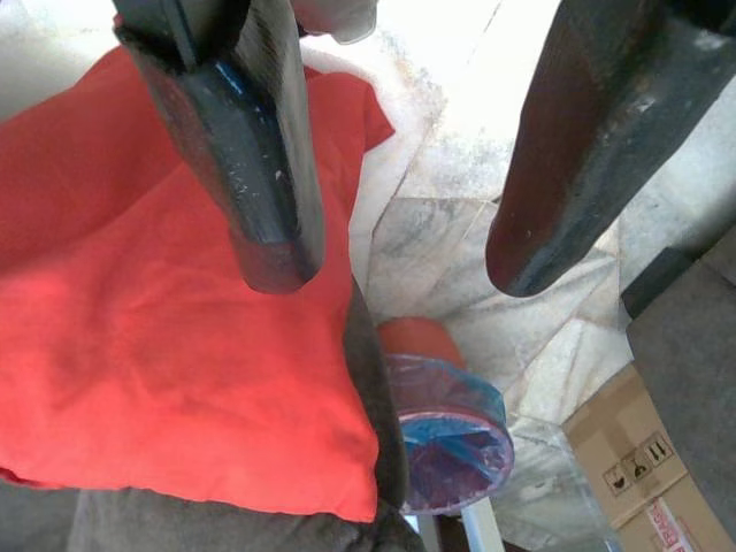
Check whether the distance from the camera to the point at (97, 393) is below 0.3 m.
yep
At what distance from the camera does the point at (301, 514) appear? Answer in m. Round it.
I'd say 0.30 m.
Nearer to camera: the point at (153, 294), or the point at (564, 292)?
The point at (153, 294).
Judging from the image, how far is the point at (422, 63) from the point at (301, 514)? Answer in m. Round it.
Estimated: 0.56 m.
